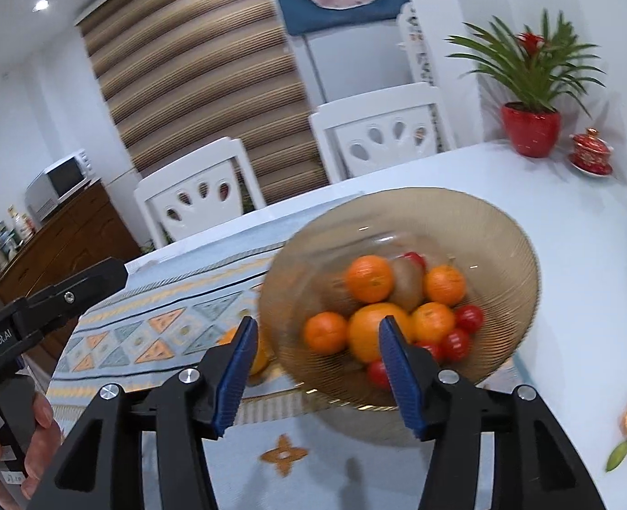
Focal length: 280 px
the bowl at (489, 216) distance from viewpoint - 26.2 cm.
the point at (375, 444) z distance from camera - 19.0 cm.
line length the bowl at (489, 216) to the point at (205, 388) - 30.3 cm.
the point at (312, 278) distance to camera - 34.0 cm.
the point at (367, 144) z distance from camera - 67.8 cm.
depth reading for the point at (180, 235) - 78.3 cm.
